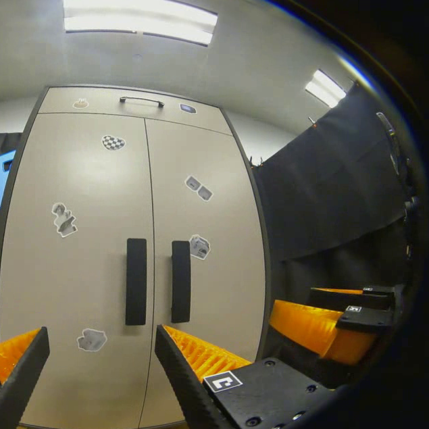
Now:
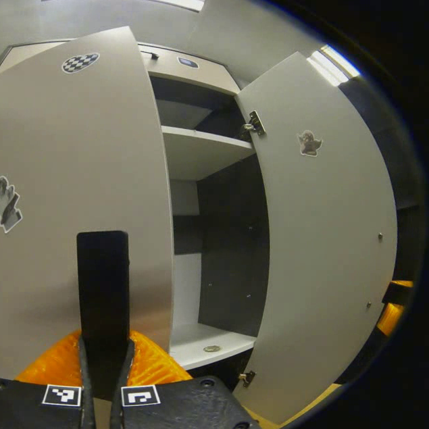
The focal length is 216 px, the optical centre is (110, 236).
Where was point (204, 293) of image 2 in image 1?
hidden
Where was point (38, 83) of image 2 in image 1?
[78, 128]
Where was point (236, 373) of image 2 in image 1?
hidden
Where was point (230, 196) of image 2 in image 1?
hidden
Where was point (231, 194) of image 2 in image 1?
hidden
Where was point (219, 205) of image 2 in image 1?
hidden
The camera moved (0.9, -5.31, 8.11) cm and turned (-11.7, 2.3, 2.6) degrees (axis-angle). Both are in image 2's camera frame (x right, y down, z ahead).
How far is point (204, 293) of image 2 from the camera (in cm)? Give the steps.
Same point in image 1: hidden, so can't triangulate
Depth ≈ 52.3 cm
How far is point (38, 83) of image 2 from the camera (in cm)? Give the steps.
Same point in image 1: (78, 128)
Lens distortion: too large to triangulate
Depth ≈ 18.1 cm
